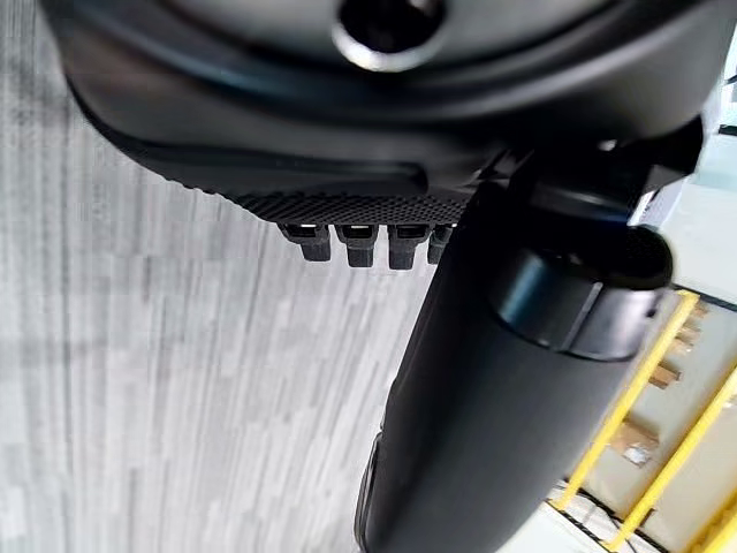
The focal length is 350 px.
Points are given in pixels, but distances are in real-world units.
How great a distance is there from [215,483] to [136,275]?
2.276ft

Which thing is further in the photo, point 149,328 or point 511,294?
point 149,328

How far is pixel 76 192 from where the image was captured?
1.673 feet

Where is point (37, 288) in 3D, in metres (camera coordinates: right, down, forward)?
(-0.541, -0.006, 0.526)

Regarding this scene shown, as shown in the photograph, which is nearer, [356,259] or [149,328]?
[356,259]

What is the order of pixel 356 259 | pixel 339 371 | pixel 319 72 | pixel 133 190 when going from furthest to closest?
1. pixel 339 371
2. pixel 133 190
3. pixel 356 259
4. pixel 319 72

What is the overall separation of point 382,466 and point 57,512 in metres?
1.026

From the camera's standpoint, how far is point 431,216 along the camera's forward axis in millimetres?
100

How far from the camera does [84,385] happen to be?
638 mm

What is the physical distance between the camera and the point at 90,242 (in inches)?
21.55

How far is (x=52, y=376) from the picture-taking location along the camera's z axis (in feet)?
1.942

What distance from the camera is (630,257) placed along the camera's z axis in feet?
0.162

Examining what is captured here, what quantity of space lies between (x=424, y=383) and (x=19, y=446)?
89.5 centimetres

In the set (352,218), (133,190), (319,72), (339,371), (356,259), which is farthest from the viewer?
(339,371)

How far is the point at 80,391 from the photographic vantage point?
0.635 meters

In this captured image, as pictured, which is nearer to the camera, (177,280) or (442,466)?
(442,466)

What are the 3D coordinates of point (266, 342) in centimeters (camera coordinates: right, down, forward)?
(-31.4, 13.1, 89.8)

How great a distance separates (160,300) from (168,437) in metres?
0.370

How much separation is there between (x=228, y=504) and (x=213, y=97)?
132.2 cm

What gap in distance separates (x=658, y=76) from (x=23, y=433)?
36.28 inches

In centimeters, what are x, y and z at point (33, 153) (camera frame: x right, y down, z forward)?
(-48.2, -18.9, 46.0)

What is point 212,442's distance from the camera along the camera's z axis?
920 mm

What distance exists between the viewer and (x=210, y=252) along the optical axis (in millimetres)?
689
